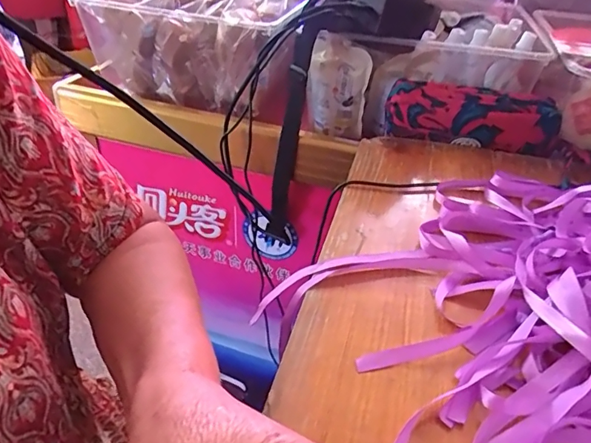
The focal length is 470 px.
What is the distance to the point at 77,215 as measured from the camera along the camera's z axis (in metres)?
0.272

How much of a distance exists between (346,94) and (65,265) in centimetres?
41.6

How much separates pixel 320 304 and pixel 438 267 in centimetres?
9.9

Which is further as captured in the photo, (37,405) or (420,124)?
(420,124)

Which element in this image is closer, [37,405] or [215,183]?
[37,405]

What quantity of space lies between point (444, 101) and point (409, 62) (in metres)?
0.079

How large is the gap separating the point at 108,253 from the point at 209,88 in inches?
17.27

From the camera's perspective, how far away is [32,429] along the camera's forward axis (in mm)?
241

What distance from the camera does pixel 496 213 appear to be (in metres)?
0.405

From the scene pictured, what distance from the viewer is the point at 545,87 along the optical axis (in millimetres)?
683

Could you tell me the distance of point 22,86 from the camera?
0.794 feet

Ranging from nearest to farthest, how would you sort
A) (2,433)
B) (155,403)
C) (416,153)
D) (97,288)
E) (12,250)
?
(155,403) → (2,433) → (12,250) → (97,288) → (416,153)

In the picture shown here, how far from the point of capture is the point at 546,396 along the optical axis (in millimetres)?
255

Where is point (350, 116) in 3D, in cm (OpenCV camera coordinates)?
(7.3, -13.8, 61.5)

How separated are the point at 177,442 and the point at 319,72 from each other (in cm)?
52.6

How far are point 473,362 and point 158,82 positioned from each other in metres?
0.577

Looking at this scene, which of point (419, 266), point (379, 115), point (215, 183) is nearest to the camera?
point (419, 266)

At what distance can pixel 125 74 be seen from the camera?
2.279 ft

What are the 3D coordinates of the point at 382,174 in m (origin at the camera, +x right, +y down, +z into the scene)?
(0.090, -0.048, 0.483)

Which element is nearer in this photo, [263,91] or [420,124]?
[420,124]

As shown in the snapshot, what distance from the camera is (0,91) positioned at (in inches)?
8.95

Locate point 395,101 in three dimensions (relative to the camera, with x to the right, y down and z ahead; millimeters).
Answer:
(113, -137, 532)

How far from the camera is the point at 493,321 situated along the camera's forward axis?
0.308 m
